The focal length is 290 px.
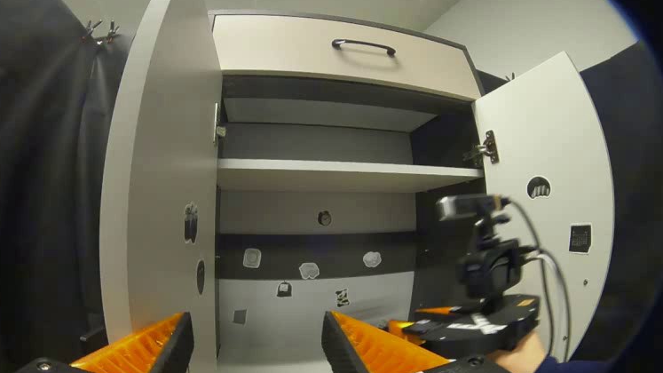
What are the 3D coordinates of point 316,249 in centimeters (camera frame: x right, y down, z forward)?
(-3.0, 16.0, 61.8)

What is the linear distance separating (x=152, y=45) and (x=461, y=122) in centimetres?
56.3

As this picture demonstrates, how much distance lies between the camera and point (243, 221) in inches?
23.14

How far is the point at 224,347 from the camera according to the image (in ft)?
1.793

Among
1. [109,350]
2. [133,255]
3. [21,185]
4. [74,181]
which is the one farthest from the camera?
[74,181]

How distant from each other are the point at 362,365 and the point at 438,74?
53.2 cm

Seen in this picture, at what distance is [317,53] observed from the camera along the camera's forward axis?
0.419 meters

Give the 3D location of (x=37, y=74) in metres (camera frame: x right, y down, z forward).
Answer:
(-0.698, -0.343, 0.361)

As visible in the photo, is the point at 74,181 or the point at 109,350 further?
the point at 74,181

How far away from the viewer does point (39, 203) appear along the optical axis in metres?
0.388

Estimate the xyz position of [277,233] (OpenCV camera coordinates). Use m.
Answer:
(-0.116, 0.116, 0.602)

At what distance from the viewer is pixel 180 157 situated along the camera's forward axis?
17.8 cm

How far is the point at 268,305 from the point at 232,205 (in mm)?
271

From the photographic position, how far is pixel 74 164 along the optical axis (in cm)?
50.2

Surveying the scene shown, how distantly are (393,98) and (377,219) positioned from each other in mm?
315

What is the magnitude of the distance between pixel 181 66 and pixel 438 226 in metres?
0.583

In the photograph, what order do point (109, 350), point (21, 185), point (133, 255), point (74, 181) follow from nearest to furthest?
point (109, 350), point (133, 255), point (21, 185), point (74, 181)

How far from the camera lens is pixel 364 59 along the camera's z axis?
439mm

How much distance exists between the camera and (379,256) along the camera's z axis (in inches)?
25.60

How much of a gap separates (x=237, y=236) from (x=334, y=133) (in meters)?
0.351

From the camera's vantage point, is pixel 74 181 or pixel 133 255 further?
pixel 74 181

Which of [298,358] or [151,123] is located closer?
[151,123]

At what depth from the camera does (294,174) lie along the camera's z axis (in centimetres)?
42.1
